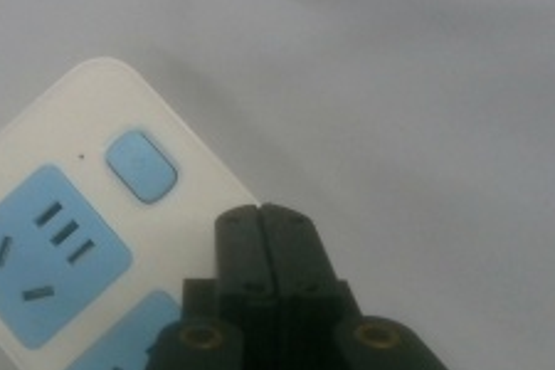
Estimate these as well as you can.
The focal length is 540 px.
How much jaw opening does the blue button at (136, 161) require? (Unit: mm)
11 mm.
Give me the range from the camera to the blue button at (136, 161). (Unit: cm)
13.3 cm.
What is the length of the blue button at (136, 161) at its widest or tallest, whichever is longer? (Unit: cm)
1.9 cm.
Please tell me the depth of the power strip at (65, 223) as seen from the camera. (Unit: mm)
132 mm.
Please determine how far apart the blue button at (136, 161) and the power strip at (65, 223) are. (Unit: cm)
2.3 cm.
